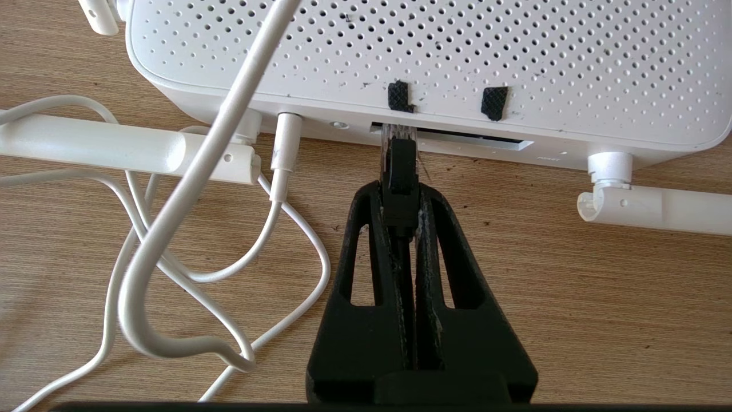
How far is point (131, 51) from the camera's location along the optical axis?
13.2cm

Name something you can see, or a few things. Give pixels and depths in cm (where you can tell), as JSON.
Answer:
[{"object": "ethernet cable", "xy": [400, 172]}, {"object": "router", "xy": [434, 52], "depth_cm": 13.4}]

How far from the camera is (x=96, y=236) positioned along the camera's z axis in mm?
166

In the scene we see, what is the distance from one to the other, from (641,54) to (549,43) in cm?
3.6

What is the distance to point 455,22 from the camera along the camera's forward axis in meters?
0.135

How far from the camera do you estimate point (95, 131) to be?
140 millimetres

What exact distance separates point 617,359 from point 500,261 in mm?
70

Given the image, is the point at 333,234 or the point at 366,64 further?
the point at 333,234

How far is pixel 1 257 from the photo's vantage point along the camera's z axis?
163 mm

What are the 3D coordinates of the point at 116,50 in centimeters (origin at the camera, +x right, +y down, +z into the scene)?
(-11.9, -7.7, 17.4)

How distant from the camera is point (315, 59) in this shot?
0.134m

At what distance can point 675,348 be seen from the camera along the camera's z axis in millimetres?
168

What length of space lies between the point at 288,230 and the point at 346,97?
6.8cm

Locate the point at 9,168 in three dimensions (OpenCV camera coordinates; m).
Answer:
(-0.160, -0.020, 0.165)

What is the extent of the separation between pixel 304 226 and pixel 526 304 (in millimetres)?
108

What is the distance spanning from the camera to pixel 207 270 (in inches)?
6.54
